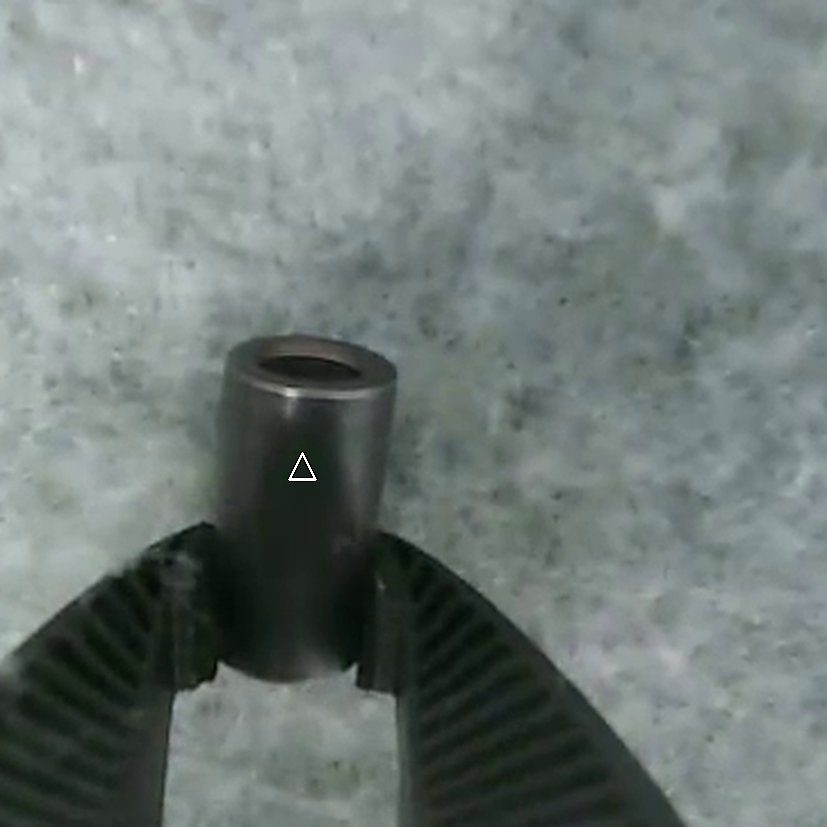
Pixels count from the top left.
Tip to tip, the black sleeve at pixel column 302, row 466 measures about 4 cm.
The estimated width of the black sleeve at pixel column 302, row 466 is 2 cm.
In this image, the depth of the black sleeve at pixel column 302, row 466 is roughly 11 cm.
